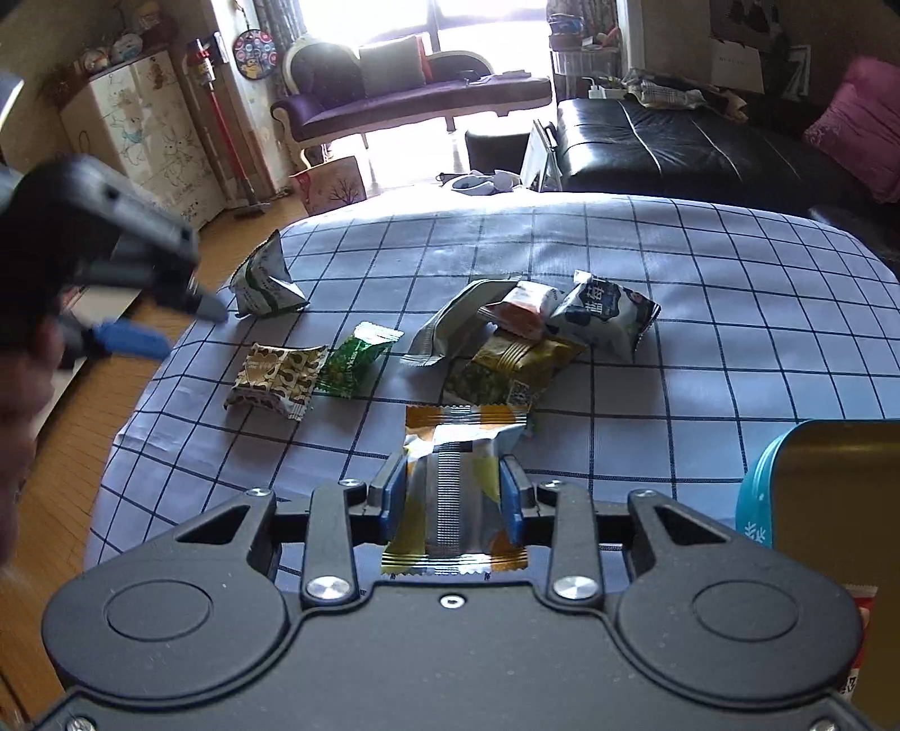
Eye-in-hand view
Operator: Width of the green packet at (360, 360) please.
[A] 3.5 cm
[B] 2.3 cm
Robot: [B]
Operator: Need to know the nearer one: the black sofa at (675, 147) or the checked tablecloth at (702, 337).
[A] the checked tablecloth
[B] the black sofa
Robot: [A]
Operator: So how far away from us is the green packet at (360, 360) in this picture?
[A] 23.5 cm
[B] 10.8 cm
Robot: [A]
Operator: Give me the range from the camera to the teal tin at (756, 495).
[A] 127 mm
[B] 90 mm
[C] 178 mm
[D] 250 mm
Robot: [A]
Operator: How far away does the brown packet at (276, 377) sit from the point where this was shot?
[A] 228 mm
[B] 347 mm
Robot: [A]
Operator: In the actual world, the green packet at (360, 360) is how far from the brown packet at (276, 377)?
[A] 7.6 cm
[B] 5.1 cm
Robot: [B]
